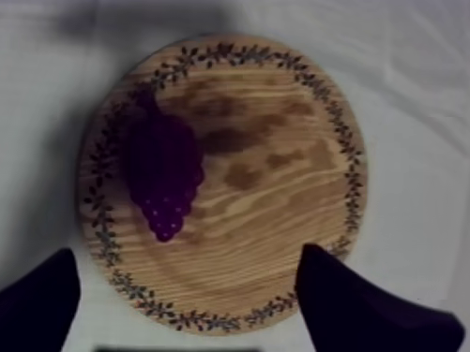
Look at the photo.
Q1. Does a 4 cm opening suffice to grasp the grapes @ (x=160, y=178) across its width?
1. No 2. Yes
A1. 1. No

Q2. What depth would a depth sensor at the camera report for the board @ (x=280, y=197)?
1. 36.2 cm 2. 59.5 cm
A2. 1. 36.2 cm

